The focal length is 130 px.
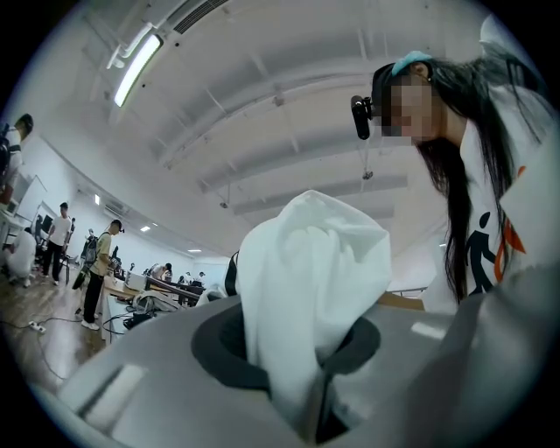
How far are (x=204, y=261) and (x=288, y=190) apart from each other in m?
5.811

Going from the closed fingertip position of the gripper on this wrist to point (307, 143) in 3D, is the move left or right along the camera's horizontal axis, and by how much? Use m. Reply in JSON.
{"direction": "right", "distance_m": 0.476}

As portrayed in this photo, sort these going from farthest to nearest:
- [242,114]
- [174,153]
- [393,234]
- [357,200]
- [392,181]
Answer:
[393,234]
[357,200]
[392,181]
[174,153]
[242,114]

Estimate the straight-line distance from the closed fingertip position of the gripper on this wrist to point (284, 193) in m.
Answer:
3.648

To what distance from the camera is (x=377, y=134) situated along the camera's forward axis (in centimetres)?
181.6

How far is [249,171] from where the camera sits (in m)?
2.844

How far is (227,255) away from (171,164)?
328.2cm

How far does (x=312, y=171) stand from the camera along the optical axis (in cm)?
286.3

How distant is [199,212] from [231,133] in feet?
7.794

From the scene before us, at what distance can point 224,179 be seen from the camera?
3.057 meters

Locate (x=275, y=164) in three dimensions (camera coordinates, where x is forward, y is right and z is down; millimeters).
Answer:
(2671, -141, -1297)

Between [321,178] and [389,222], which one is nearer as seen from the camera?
[321,178]

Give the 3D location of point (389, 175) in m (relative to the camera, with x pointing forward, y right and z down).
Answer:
(2.644, 2.690, -1.254)

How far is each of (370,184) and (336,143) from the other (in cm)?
161.8

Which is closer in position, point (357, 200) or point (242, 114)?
point (242, 114)

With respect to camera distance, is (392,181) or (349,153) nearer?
(349,153)

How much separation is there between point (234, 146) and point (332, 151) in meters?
1.909

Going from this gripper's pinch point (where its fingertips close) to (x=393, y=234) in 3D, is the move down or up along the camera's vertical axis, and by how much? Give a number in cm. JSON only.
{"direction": "down", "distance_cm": 31.9}

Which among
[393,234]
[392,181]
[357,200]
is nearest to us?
[392,181]

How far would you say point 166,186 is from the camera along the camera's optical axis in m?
2.470

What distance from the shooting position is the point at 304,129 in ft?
6.454

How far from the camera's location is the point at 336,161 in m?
2.530

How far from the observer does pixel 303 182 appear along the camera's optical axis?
10.510 feet

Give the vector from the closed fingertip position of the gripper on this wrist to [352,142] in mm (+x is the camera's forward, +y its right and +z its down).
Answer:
(1971, 1318, -1630)

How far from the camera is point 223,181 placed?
10.223 feet

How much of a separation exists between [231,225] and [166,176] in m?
2.555

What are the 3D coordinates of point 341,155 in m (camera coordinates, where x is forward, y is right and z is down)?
(2.366, 1.213, -1.429)
